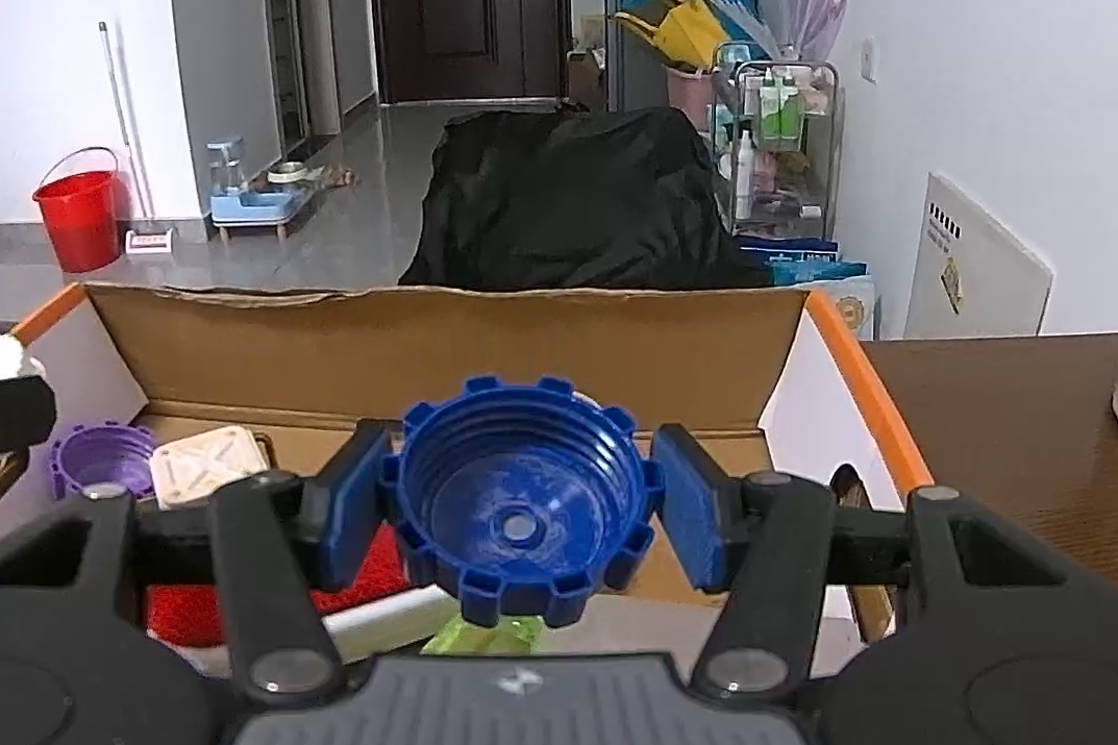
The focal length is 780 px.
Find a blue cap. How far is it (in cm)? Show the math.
Location: (522, 498)
Edge pixels: (386, 500), (657, 504)
Apparent size = √((657 - 386)² + (504 - 500)²) = 271 px
Actual size ≈ 4.5 cm
Depth = focal length · actual size / apparent size = 780 · 4.5 / 271 = 13.0 cm
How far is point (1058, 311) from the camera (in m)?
0.805
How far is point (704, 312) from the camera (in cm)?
30.2
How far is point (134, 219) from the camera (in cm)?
264.9
